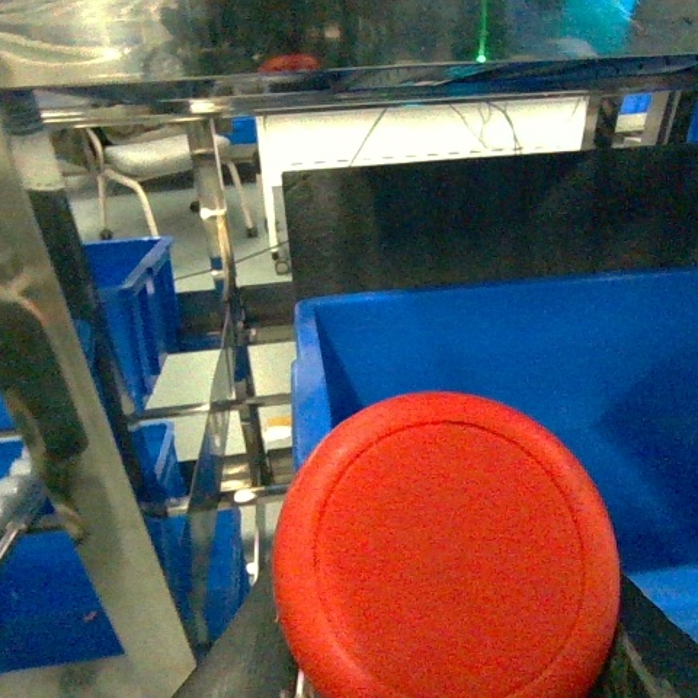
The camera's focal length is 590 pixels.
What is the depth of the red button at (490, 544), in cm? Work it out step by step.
Physical size: about 3.9 cm
Edge pixels: (275, 544), (615, 544)
Size in the image = 615 - 275 = 340 px
Depth = focal length * physical size / size in the image = 590 * 3.9 / 340 = 6.8 cm
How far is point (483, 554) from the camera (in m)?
0.07
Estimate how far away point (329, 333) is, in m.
0.52
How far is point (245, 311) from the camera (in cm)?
104.9
